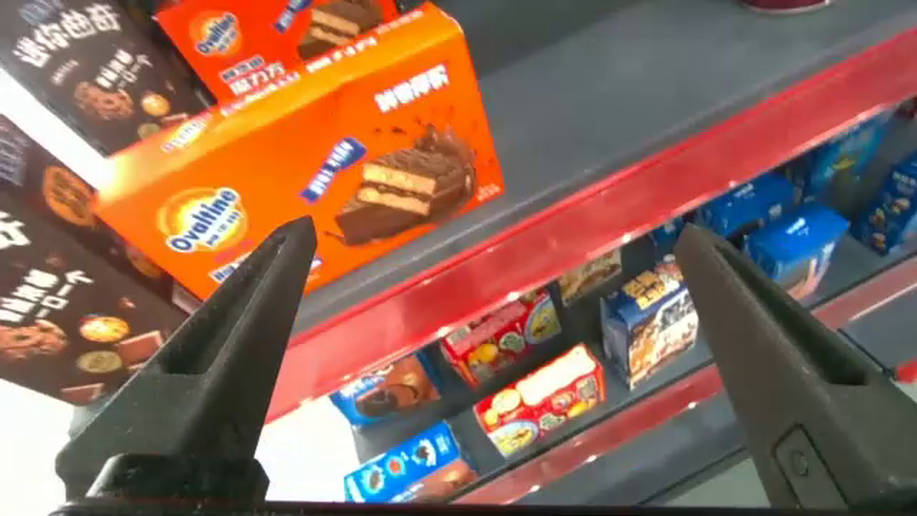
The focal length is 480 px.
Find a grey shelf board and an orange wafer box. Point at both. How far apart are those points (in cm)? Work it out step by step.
Grey shelf board: at (591, 105), depth ≈ 30.4 cm
Orange wafer box: at (354, 148), depth ≈ 21.2 cm
Difference across the image ≈ 14.1 cm
Depth difference = 30.4 − 21.2 = 9.2 cm
Total distance = √(difference across the image² + depth difference²) = √(14.1² + 9.2²) = 16.8 cm
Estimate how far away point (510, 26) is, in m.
0.394
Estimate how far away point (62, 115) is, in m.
0.350
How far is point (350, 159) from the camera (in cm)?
21.6
